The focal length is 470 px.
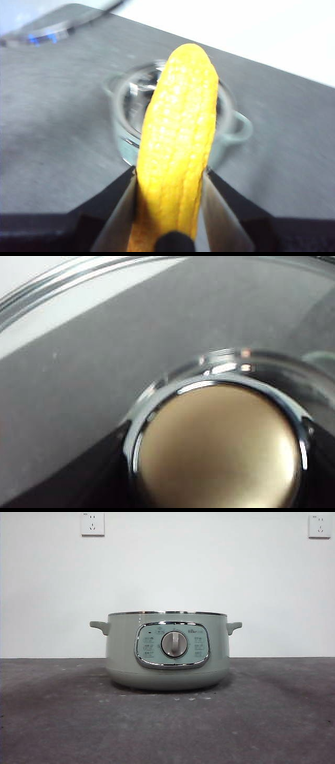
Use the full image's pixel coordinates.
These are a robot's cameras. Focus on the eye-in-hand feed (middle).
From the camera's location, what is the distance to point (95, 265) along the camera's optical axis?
8.03 inches

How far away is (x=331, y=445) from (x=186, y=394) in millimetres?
36

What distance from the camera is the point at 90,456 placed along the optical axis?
0.11m

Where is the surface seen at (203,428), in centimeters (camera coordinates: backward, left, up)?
(-10.6, -0.8, -1.0)

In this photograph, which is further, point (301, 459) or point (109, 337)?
point (109, 337)

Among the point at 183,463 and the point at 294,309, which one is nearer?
the point at 183,463

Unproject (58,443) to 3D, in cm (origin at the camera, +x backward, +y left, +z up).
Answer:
(-17.9, 3.9, -2.2)

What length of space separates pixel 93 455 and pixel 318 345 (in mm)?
114

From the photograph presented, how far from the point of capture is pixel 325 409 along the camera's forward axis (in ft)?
0.57

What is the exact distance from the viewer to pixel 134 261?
0.21 meters

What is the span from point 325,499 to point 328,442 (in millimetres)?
14

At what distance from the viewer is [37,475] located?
17.2 cm

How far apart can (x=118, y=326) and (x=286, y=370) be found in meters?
0.07

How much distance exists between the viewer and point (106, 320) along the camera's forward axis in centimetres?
20.3

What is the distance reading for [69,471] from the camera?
0.10 metres

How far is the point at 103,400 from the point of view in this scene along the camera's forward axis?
186 mm

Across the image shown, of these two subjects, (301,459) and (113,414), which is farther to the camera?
(113,414)
